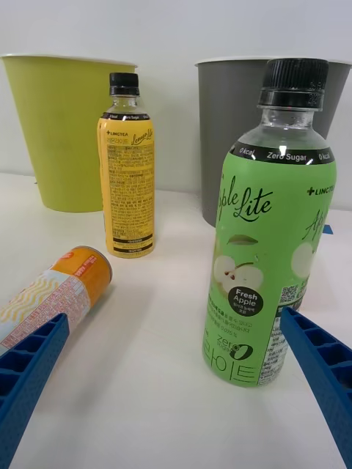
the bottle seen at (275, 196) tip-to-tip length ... 20.3 centimetres
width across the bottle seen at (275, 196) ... 5.8 centimetres
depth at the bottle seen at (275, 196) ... 14.2 centimetres
